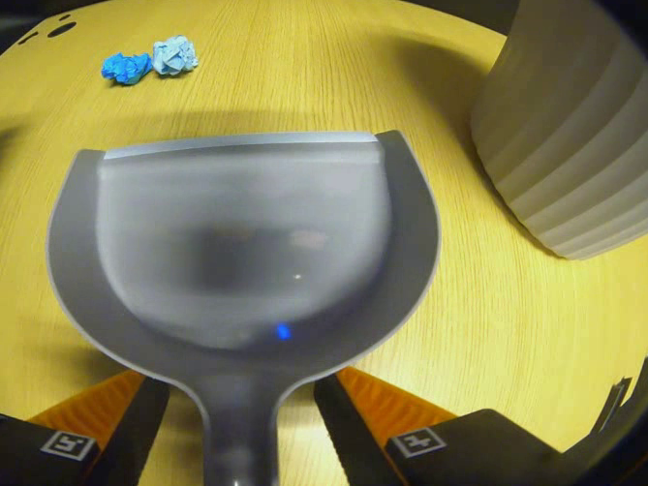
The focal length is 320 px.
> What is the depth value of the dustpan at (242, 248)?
15.6 centimeters
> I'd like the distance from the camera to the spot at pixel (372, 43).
26.9 centimeters
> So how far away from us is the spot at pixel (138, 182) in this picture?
15.0 centimeters
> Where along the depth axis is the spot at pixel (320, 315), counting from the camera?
15.2 centimeters
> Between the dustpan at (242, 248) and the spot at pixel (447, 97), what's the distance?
24.7 centimeters
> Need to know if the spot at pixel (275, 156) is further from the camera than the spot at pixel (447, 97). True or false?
false
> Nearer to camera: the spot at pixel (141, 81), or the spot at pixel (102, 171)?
the spot at pixel (102, 171)
